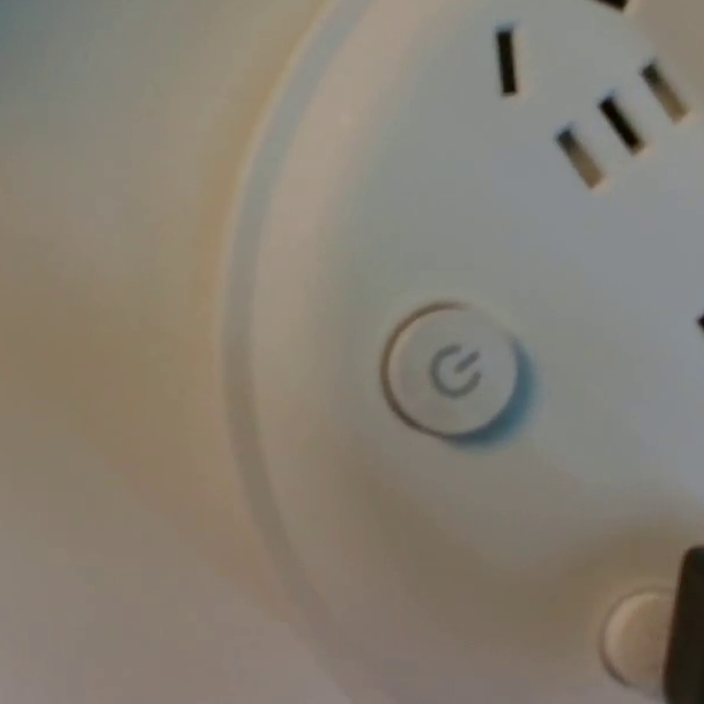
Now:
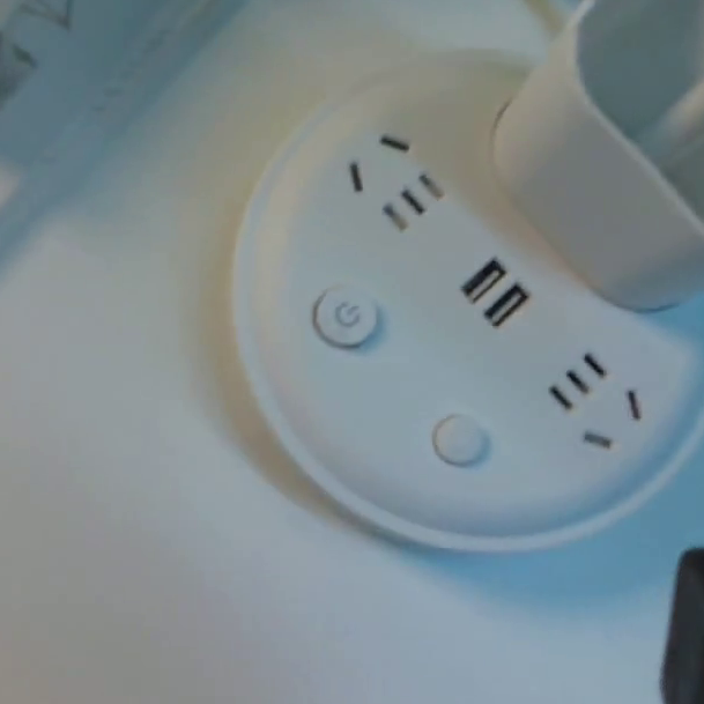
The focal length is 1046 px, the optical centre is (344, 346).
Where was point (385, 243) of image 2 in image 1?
[554, 212]
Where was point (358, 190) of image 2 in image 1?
[509, 91]
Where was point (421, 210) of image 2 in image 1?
[636, 144]
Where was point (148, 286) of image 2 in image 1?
[66, 234]
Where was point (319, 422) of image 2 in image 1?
[377, 577]
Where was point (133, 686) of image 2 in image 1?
out of view
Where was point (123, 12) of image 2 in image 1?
out of view
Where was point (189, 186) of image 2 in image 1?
[157, 40]
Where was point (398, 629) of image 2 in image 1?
out of view
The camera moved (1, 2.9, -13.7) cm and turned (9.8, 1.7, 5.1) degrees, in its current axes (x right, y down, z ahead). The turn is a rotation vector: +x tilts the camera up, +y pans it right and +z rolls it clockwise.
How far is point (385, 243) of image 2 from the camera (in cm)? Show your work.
Same point in image 1: (554, 212)
Lens distortion: small
Without the rotation = (554, 212) rotated by (-9.8, -1.7, -5.1) degrees = (516, 375)
Disparity in y = 375 - 243 = 132 px
Pixels from centre = 375 - 346 = 29 px
Depth = (focal length · move down - pixels from centre · move ahead) / disparity = (1046 · 2.9 - 29 · (-13.7)) / 132 = (3033.4 - (-397.3)) / 132 = 3430.7 / 132 = 26.0 cm
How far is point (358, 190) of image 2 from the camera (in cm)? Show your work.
Same point in image 1: (509, 91)
Lens distortion: small
Without the rotation = (509, 91) rotated by (-9.8, -1.7, -5.1) degrees = (459, 263)
Disparity in x = 459 - 358 = 101 px
Pixels from centre = 459 - 344 = 115 px
Depth = (focal length · move right - pixels from centre · move ahead) / disparity = (1046 · 1 - 115 · (-13.7)) / 101 = (1046 - (-1575.5)) / 101 = 2621.5 / 101 = 26.0 cm
